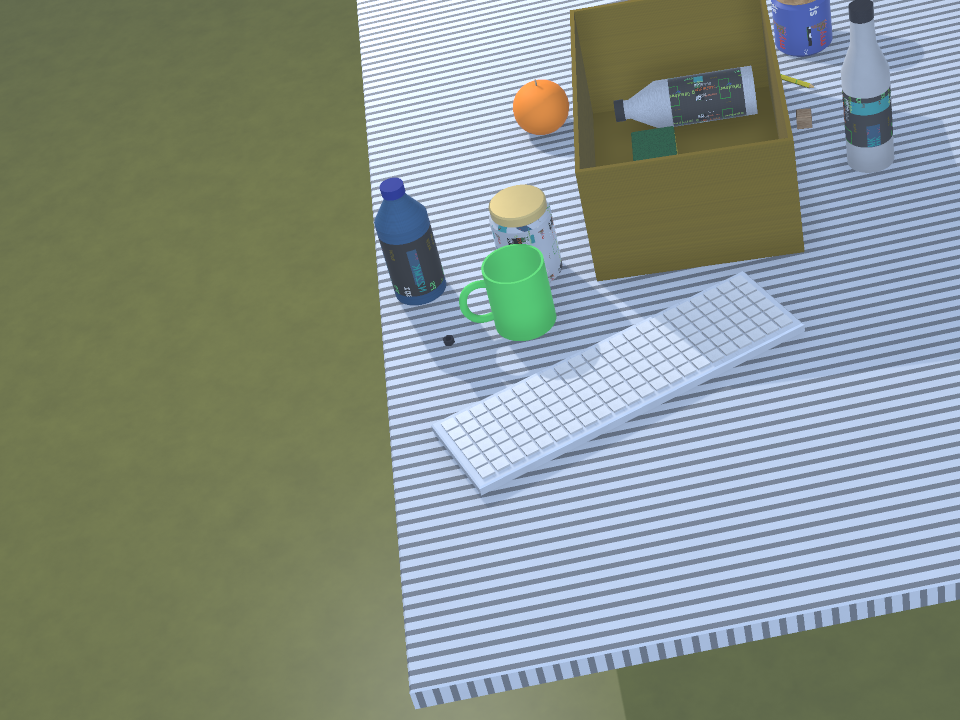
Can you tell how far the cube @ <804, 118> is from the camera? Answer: Seen from the camera, the cube @ <804, 118> lies at a depth of 234 centimetres.
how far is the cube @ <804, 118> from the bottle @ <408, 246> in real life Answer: Going straight from the bottle @ <408, 246> to the cube @ <804, 118> covers 58 centimetres.
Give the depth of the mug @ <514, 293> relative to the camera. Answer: The mug @ <514, 293> lies at roughly 209 centimetres from the camera.
